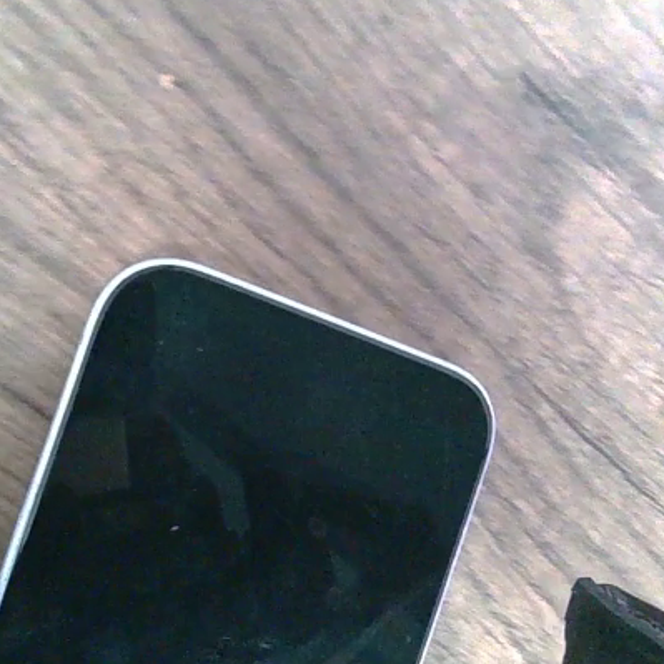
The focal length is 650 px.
> The bare black phone located at <243, 521> is the target. How far do I shift sideways and vertically to align? Reply in plain English.
Needs 0.3cm to the left and 0.8cm up to point at the bare black phone located at <243, 521>.
> Looking down the gripper's axis, how far ahead of the tips is the bare black phone located at <243, 521>? Reply in plain English.
1.5cm from the fingertips.
